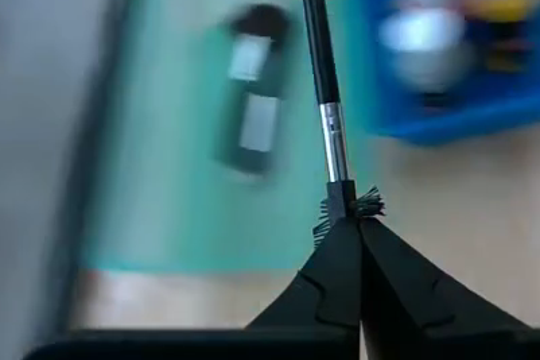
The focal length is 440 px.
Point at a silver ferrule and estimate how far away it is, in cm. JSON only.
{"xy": [330, 109], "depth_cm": 11.0}
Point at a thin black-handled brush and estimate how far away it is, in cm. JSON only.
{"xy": [338, 208], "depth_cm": 10.5}
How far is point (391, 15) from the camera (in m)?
0.308
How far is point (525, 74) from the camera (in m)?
0.291
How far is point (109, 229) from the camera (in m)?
0.379
